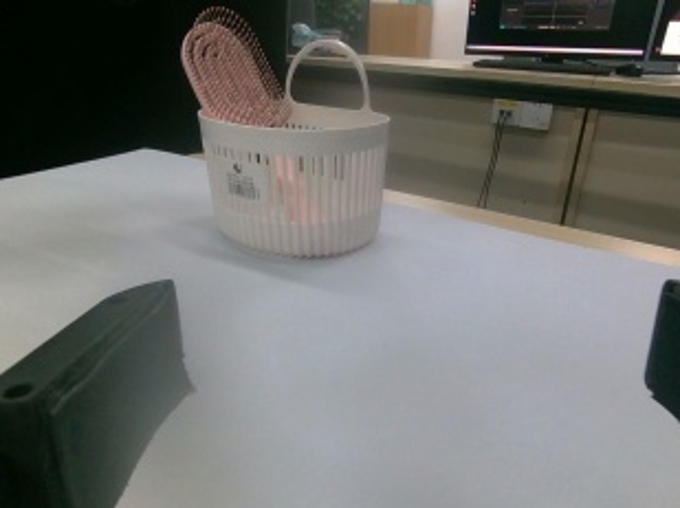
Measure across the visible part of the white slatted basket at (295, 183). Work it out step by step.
Physical size ≈ 13.8 cm
Edges: (209, 167), (385, 139)
Apparent size = √((385 - 209)² + (167 - 139)²) = 178 px
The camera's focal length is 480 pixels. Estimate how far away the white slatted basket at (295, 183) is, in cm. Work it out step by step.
Depth = focal length · physical size / apparent size = 480 · 13.8 / 178 = 37.2 cm
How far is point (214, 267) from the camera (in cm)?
36.0
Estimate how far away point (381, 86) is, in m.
1.620
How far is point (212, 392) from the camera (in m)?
0.239
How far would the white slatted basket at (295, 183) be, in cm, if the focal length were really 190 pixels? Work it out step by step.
Depth = focal length · physical size / apparent size = 190 · 13.8 / 178 = 14.7 cm
